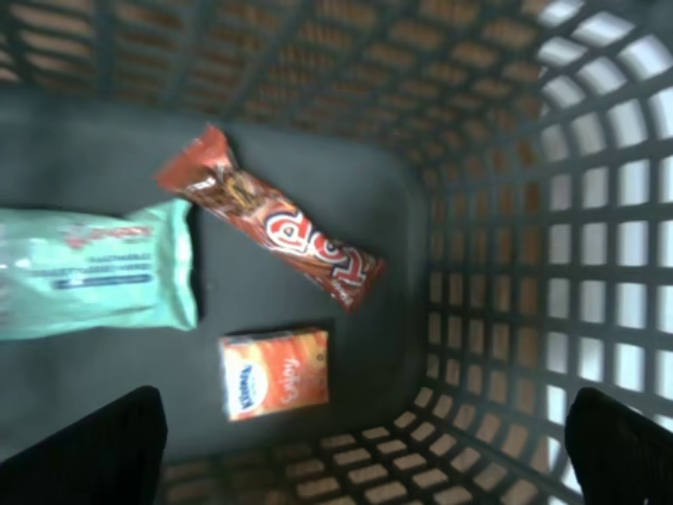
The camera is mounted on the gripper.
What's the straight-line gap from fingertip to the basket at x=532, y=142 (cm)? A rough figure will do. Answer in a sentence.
From the fingertips, the distance to the basket at x=532, y=142 comes to 25 centimetres.

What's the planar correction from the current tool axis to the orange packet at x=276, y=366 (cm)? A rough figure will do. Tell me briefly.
It's 6 centimetres left and 13 centimetres down.

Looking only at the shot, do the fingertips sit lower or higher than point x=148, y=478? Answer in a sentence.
The fingertips are higher in the shot.

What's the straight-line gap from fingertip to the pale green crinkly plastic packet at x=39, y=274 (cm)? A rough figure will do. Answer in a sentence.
From the fingertips, the distance to the pale green crinkly plastic packet at x=39, y=274 comes to 24 centimetres.

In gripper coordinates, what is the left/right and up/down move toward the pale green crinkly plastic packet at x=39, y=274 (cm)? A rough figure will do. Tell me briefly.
Move the gripper 18 centimetres left and 5 centimetres down.

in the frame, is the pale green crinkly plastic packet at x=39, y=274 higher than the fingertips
Yes.

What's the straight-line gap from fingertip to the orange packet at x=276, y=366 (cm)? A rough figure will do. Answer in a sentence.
From the fingertips, the distance to the orange packet at x=276, y=366 comes to 23 centimetres.

